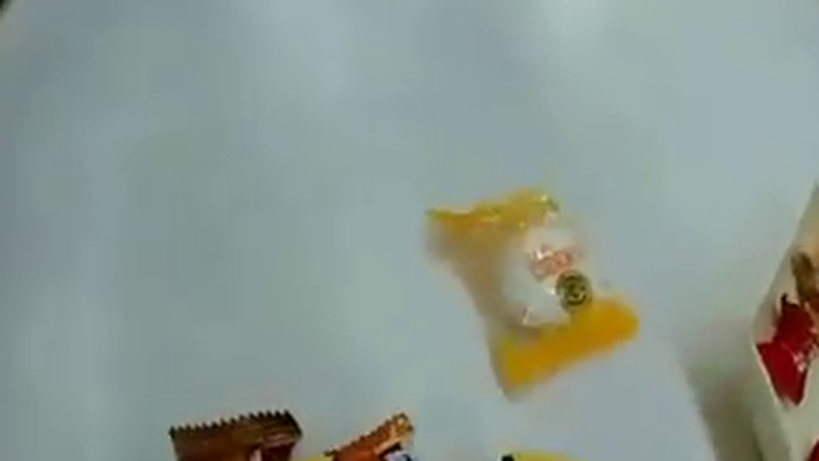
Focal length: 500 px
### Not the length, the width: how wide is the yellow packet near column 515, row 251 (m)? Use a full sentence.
A grasp on the yellow packet near column 515, row 251 requires a jaw opening of about 0.041 m.

